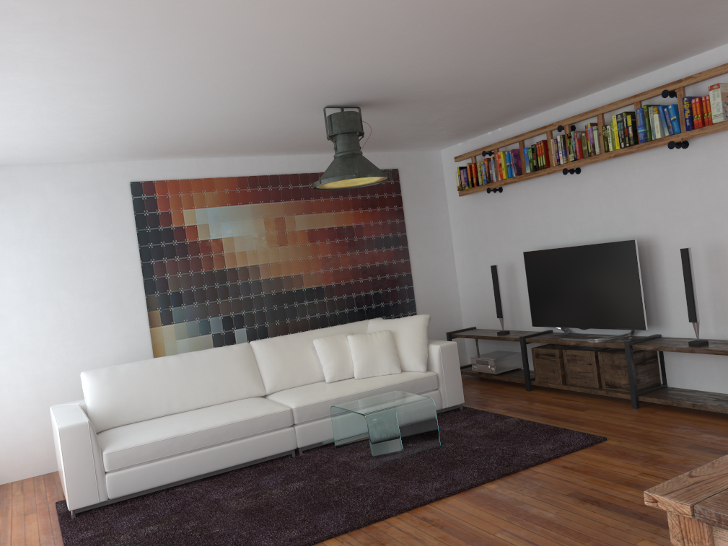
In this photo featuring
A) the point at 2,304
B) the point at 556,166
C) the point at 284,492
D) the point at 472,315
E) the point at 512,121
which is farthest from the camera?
the point at 472,315

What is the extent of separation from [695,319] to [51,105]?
173 inches

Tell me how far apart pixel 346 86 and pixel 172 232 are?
2407mm

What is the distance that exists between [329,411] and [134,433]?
138cm

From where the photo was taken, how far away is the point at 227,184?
599 cm

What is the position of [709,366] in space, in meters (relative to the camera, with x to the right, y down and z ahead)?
(2.53, 0.69, 4.69)

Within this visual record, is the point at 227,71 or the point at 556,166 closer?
the point at 227,71

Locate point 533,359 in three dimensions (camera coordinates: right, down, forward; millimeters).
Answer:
(1539, 786, 5811)

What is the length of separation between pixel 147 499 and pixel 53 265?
222 cm

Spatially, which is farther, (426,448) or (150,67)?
(426,448)

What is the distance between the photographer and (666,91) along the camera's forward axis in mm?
4556

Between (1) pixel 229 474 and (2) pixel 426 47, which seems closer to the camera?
(2) pixel 426 47

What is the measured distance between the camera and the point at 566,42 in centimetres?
381

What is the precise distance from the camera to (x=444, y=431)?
4825mm

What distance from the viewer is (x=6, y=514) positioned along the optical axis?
4.26 meters

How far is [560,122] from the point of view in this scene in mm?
5439

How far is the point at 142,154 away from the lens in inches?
212

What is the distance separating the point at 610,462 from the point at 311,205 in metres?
3.73

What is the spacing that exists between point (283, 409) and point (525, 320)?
2802 millimetres

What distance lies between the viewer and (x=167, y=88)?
3697 millimetres

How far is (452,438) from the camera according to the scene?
15.2 ft

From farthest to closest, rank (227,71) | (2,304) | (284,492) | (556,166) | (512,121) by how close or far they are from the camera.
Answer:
1. (512,121)
2. (556,166)
3. (2,304)
4. (284,492)
5. (227,71)

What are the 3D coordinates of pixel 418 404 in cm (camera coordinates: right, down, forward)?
(38, 92, 443)
